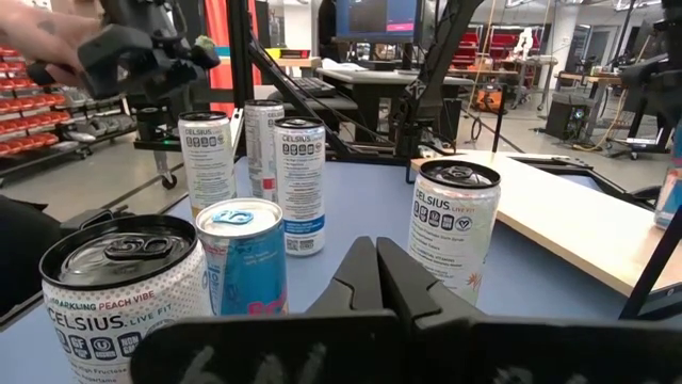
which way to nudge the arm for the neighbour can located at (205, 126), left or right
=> left
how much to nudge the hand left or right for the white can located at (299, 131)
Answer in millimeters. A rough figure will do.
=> 57 to the left
